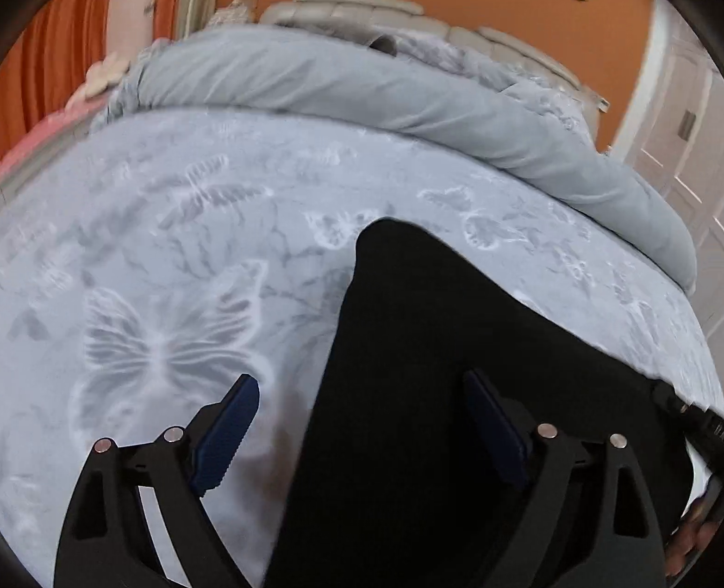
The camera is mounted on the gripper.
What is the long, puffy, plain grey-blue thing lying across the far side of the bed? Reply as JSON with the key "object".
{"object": "rolled-up duvet"}
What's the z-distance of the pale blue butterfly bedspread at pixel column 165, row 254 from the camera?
0.182 meters.
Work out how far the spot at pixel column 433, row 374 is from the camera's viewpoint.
0.128 meters.
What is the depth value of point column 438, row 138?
0.441 meters.
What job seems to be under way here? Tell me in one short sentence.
A piece of black cloth is being handled on a bed, perhaps to fold it.
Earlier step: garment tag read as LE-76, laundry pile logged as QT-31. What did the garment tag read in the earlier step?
LE-76
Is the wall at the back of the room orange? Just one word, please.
Yes
